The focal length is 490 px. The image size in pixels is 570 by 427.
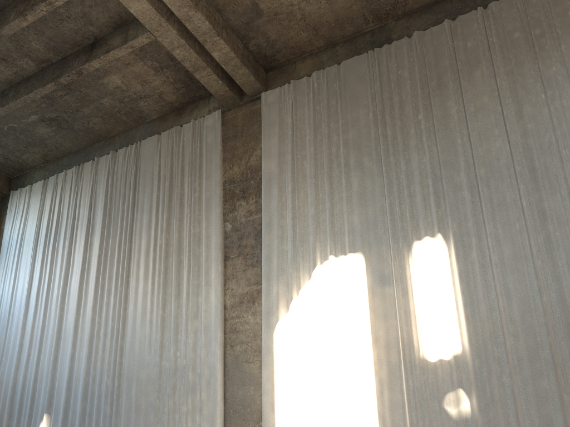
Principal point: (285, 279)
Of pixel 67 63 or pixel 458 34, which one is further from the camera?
pixel 67 63

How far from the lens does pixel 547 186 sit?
7.51 meters

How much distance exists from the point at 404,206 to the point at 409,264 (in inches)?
42.8

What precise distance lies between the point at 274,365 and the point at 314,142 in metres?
4.49

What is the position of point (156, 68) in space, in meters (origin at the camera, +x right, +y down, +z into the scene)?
(-2.91, -4.78, 11.04)

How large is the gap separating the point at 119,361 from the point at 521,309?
26.2 feet

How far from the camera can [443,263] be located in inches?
310

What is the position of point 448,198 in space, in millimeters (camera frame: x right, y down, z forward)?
(2732, -1348, 8152)

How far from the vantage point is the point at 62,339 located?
11.8 meters

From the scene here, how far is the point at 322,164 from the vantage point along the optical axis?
9656mm

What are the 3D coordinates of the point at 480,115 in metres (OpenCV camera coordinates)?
(3.34, -2.80, 8.35)

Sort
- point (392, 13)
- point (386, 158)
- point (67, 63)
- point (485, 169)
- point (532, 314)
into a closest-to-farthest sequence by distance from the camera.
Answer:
1. point (532, 314)
2. point (485, 169)
3. point (386, 158)
4. point (392, 13)
5. point (67, 63)

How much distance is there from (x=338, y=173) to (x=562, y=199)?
383 centimetres

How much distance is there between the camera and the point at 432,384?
748 centimetres

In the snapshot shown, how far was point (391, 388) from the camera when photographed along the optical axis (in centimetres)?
775

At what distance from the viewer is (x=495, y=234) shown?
25.0 feet

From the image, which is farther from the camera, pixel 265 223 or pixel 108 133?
pixel 108 133

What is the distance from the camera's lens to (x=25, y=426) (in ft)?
37.7

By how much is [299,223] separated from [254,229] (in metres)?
1.15

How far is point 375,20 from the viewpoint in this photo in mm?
9951

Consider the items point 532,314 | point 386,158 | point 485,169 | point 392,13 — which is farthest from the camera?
point 392,13

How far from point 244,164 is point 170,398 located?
5.21 m

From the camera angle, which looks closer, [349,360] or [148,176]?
[349,360]
